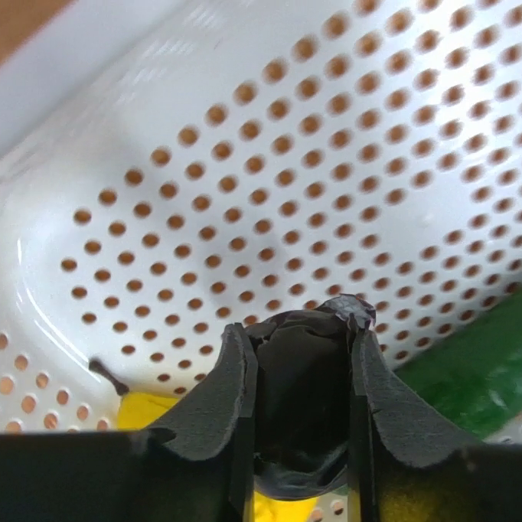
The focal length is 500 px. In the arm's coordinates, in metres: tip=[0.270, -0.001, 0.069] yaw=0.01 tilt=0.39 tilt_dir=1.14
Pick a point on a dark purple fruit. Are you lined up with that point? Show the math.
Dark purple fruit: pixel (307, 385)
Spot straight below the gripper: (311, 343)
Gap right in the picture ≈ -0.006 m
Gap up in the picture ≈ 0.007 m (as if seen from straight overhead; perspective puts the point's pixel below the landing spot)
Picture right, in the arm's axes = (cos(yaw), sin(yaw)) = (cos(0.01), sin(0.01)) = (1.000, 0.010)
Picture up, in the arm's axes = (-sin(yaw), cos(yaw)) = (-0.010, 1.000)
Move = gap right × picture right + gap up × picture up = -0.006 × (1.000, 0.010) + 0.007 × (-0.010, 1.000) = (-0.006, 0.007) m
Goal = tip + move = (0.270, -0.001) + (-0.006, 0.007) = (0.264, 0.006) m
Distance to move = √((-0.006)² + 0.007²) = 0.009 m
Lined up (within 0.02 m)? 0.009 < 0.02, so yes
